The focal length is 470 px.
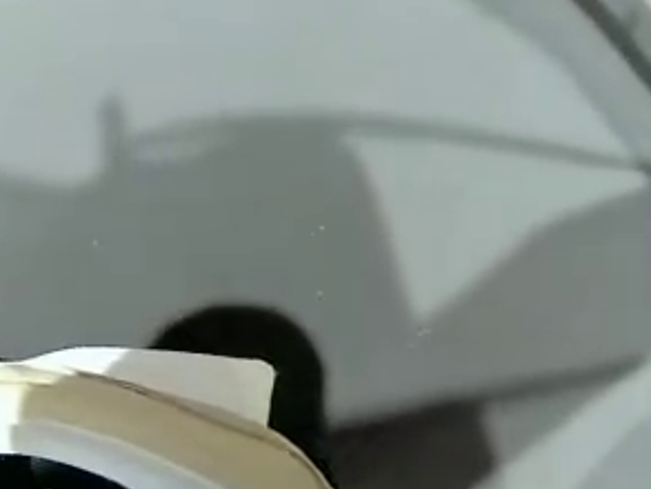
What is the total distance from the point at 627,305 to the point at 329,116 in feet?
0.665

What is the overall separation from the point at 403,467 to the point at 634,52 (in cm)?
33.2

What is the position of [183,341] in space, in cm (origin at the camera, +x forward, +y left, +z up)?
(17.1, 5.5, -3.5)

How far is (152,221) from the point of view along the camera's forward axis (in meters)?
0.175

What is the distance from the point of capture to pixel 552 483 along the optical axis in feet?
0.684

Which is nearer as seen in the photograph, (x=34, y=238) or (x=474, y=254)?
(x=34, y=238)

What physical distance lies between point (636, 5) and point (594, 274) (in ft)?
0.840

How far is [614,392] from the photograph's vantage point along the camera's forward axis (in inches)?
9.00

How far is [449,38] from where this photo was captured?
0.742 ft

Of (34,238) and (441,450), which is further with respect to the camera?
(441,450)

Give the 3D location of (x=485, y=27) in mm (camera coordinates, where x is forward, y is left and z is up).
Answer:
(235, -84, 126)

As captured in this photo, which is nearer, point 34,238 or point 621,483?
point 34,238

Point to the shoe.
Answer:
(21, 456)

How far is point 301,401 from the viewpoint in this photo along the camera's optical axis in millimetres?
180

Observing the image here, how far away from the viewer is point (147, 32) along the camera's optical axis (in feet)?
0.604

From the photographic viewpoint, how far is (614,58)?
269mm

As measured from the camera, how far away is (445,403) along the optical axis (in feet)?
0.647
